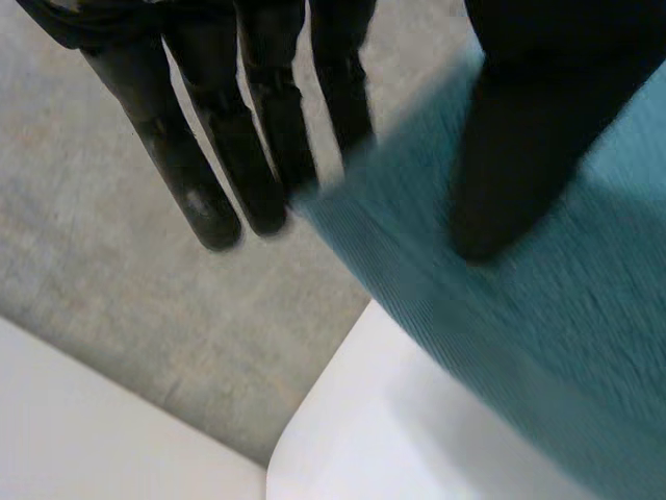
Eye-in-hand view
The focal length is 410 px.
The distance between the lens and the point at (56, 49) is 43.3 centimeters.
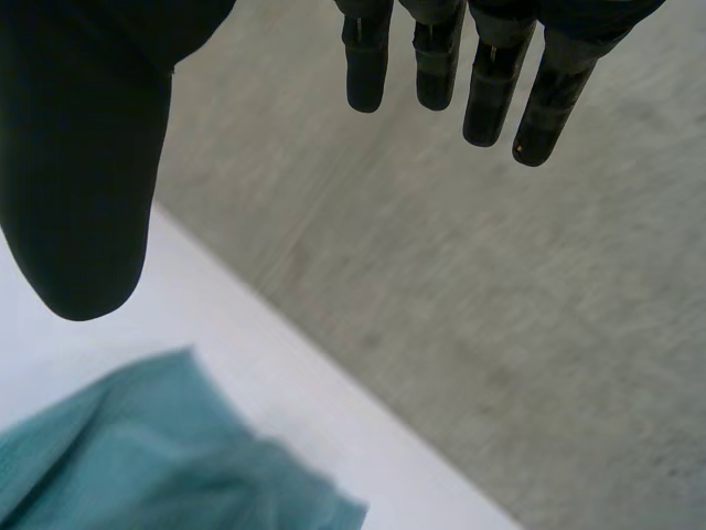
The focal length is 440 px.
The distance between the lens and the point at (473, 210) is 64.8 centimeters.
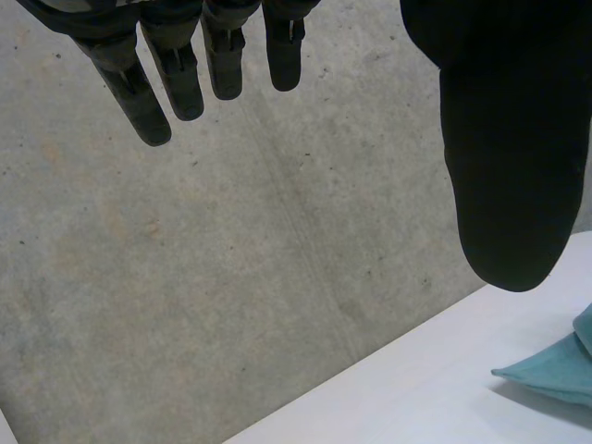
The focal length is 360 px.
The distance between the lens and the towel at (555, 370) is 45.4 centimeters.
